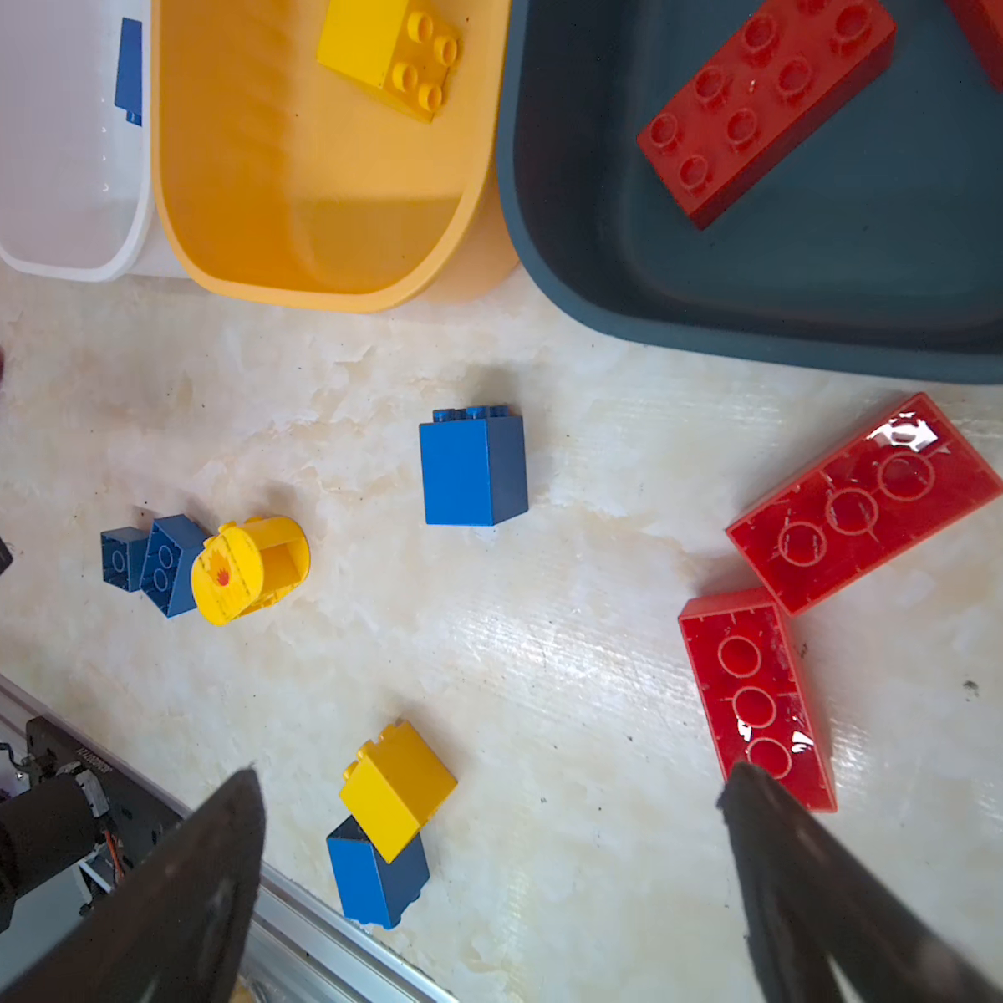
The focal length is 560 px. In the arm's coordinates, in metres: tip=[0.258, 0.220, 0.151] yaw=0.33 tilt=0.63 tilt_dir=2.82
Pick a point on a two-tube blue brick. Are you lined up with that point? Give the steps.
Two-tube blue brick: pixel (472, 440)
Going straight down, the gripper lands at: (669, 586)
Error right in the image ≈ -0.067 m
Error up in the image ≈ 0.052 m
Image right, in the arm's axes = (cos(yaw), sin(yaw)) = (cos(0.33), sin(0.33)) = (0.946, 0.324)
Image up, in the arm's axes = (-sin(yaw), cos(yaw)) = (-0.324, 0.946)
Move = error right × image right + error up × image up = -0.067 × (0.946, 0.324) + 0.052 × (-0.324, 0.946) = (-0.080, 0.027) m
Goal = tip + move = (0.258, 0.220) + (-0.080, 0.027) = (0.178, 0.247) m
Length of the move = √((-0.080)² + 0.027²) = 0.084 m
Lined up (within 0.02 m)? 0.084 ≥ 0.02, so no
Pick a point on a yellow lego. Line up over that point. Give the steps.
Yellow lego: pixel (399, 785)
Going straight down, the gripper lands at: (669, 586)
Error right in the image ≈ -0.113 m
Error up in the image ≈ -0.096 m
Image right, in the arm's axes = (cos(yaw), sin(yaw)) = (cos(0.33), sin(0.33)) = (0.946, 0.324)
Image up, in the arm's axes = (-sin(yaw), cos(yaw)) = (-0.324, 0.946)
Move = error right × image right + error up × image up = -0.113 × (0.946, 0.324) + (-0.096) × (-0.324, 0.946) = (-0.076, -0.127) m
Goal = tip + move = (0.258, 0.220) + (-0.076, -0.127) = (0.182, 0.093) m
Length of the move = √((-0.076)² + (-0.127)²) = 0.148 m
Lined up before moving (within 0.02 m)? 0.148 ≥ 0.02, so no
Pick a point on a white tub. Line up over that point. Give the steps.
White tub: pixel (60, 151)
Going straight down, the gripper lands at: (669, 586)
Error right in the image ≈ -0.348 m
Error up in the image ≈ 0.208 m
Image right, in the arm's axes = (cos(yaw), sin(yaw)) = (cos(0.33), sin(0.33)) = (0.946, 0.324)
Image up, in the arm's axes = (-sin(yaw), cos(yaw)) = (-0.324, 0.946)
Move = error right × image right + error up × image up = -0.348 × (0.946, 0.324) + 0.208 × (-0.324, 0.946) = (-0.397, 0.084) m
Goal = tip + move = (0.258, 0.220) + (-0.397, 0.084) = (-0.139, 0.304) m
Length of the move = √((-0.397)² + 0.084²) = 0.406 m
Lined up before moving (within 0.02 m)? 0.406 ≥ 0.02, so no
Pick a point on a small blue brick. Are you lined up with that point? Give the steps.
Small blue brick: pixel (378, 886)
Going straight down, the gripper lands at: (669, 586)
Error right in the image ≈ -0.123 m
Error up in the image ≈ -0.144 m
Image right, in the arm's axes = (cos(yaw), sin(yaw)) = (cos(0.33), sin(0.33)) = (0.946, 0.324)
Image up, in the arm's axes = (-sin(yaw), cos(yaw)) = (-0.324, 0.946)
Move = error right × image right + error up × image up = -0.123 × (0.946, 0.324) + (-0.144) × (-0.324, 0.946) = (-0.070, -0.176) m
Goal = tip + move = (0.258, 0.220) + (-0.070, -0.176) = (0.188, 0.044) m
Length of the move = √((-0.070)² + (-0.176)²) = 0.189 m
Lined up (within 0.02 m)? 0.189 ≥ 0.02, so no
